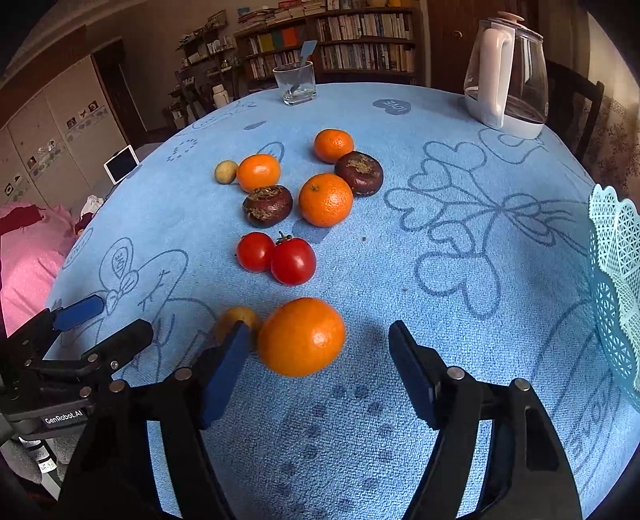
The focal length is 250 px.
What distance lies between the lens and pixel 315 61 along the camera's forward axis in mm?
1510

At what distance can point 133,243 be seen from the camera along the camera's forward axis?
0.708 ft

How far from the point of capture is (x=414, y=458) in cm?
8.3

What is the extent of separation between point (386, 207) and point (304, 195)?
6.5 cm

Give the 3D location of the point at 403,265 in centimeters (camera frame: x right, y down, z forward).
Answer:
(5.6, 0.3, 15.2)

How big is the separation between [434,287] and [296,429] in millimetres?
113

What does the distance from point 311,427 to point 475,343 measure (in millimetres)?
100

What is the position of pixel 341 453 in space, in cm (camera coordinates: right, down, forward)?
(1.2, 9.2, 9.1)

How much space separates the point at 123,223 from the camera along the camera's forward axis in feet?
0.799

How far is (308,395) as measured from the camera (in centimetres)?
11.5

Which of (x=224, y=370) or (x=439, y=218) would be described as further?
(x=439, y=218)

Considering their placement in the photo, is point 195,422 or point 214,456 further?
point 214,456

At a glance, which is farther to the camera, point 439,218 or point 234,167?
point 234,167

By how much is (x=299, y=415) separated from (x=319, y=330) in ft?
0.162

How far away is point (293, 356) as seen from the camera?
10.3 centimetres

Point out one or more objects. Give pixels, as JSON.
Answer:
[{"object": "yellowish-brown fruit", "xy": [236, 319]}, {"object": "turquoise lattice basket", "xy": [617, 280]}]

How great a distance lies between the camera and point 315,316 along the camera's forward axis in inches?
4.27

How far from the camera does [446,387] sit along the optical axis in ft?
0.219
